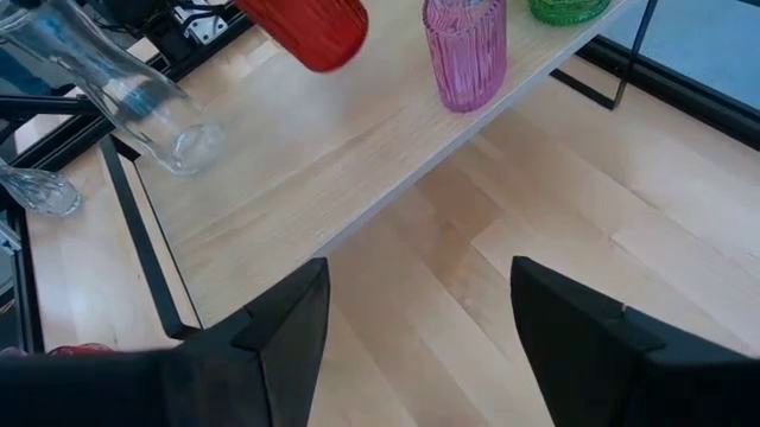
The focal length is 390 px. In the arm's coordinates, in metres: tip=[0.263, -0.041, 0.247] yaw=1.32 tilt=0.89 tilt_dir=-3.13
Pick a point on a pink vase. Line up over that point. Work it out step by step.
Pink vase: at (466, 23)
Going straight down, the gripper lands at: (483, 369)
Gap right in the image ≈ 0.026 m, after correcting for the viewing angle (in raw pixels, the point is left of the landing spot)
Gap up in the image ≈ 0.156 m
Image right, in the arm's axes = (cos(yaw), sin(yaw)) = (cos(1.32), sin(1.32)) = (0.248, 0.969)
Image up, in the arm's axes = (-sin(yaw), cos(yaw)) = (-0.969, 0.248)
Move = gap right · image right + gap up · image up = 0.026 · (0.248, 0.969) + 0.156 · (-0.969, 0.248) = (-0.145, 0.064) m
Target = tip + move = (0.263, -0.041) + (-0.145, 0.064) = (0.118, 0.023) m
Length of the move = √((-0.145)² + 0.064²) = 0.158 m
Lined up before the move (within 0.02 m)? 0.158 ≥ 0.02, so no
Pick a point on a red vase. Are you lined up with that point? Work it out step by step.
Red vase: at (317, 27)
Going straight down, the gripper lands at: (483, 369)
Gap right in the image ≈ -0.060 m
Gap up in the image ≈ 0.173 m
Image right, in the arm's axes = (cos(yaw), sin(yaw)) = (cos(1.32), sin(1.32)) = (0.248, 0.969)
Image up, in the arm's axes = (-sin(yaw), cos(yaw)) = (-0.969, 0.248)
Move = gap right · image right + gap up · image up = -0.060 · (0.248, 0.969) + 0.173 · (-0.969, 0.248) = (-0.183, -0.015) m
Target = tip + move = (0.263, -0.041) + (-0.183, -0.015) = (0.080, -0.056) m
Length of the move = √((-0.183)² + (-0.015)²) = 0.184 m
Lined up (within 0.02 m)? 0.184 ≥ 0.02, so no
